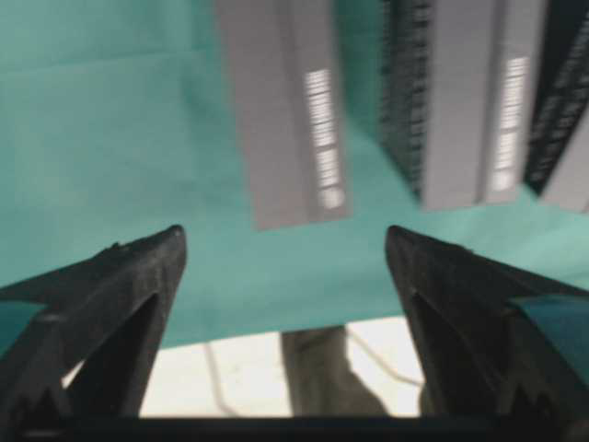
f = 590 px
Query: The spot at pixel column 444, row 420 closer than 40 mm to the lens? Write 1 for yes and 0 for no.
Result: 0
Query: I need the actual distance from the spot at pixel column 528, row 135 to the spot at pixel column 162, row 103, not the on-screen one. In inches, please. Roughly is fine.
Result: It's about 9 in.
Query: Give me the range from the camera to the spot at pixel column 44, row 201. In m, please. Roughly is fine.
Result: Its depth is about 0.38 m.
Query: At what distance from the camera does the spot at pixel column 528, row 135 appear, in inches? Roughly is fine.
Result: 13 in from the camera.
